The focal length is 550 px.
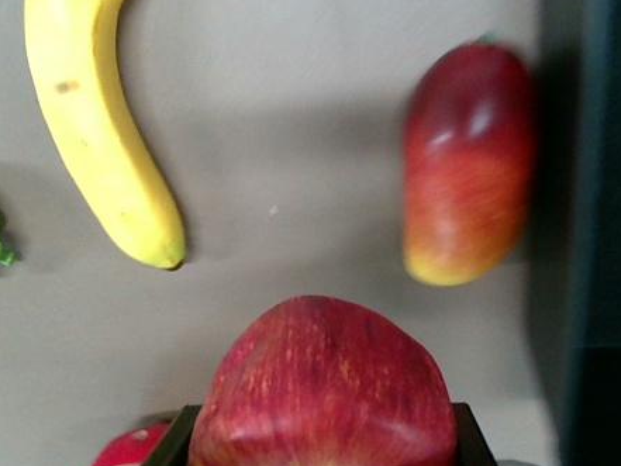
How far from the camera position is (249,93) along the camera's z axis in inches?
11.29

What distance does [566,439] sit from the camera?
0.236 metres

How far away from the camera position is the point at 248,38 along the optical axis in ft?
0.906

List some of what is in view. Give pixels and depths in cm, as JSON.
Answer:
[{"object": "banana", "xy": [88, 66], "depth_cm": 26.0}, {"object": "apple", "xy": [321, 439], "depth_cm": 11.7}]

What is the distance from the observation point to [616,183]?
0.279 meters

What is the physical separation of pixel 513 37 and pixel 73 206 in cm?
25.6

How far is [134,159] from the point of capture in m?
0.282

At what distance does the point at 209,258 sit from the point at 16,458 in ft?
0.710

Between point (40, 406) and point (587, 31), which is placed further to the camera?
point (40, 406)

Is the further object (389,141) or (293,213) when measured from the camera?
(293,213)

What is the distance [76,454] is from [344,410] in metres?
0.342

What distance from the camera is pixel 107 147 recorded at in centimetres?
27.2

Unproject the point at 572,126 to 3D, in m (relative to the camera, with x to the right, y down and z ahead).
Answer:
(0.098, -0.040, 0.195)

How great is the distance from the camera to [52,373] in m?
0.370

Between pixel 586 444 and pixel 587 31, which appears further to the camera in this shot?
pixel 586 444

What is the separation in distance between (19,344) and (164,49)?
21.3 cm

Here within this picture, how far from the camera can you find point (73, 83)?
0.854 feet

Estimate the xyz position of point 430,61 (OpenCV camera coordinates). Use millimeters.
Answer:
(61, -87, 269)
